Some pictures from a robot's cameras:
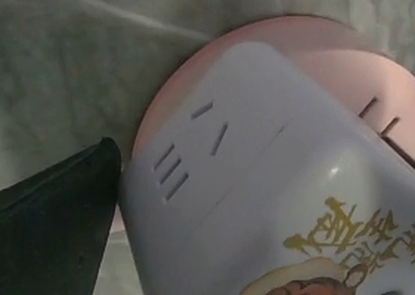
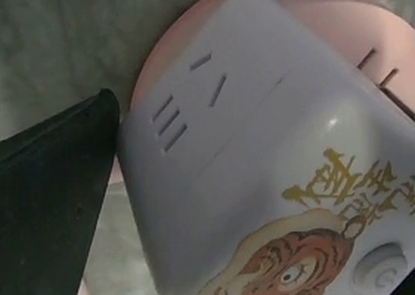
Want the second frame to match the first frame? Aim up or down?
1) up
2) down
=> 1)
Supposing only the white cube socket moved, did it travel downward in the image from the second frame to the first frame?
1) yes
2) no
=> 1)
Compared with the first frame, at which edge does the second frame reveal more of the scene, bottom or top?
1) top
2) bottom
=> 2)
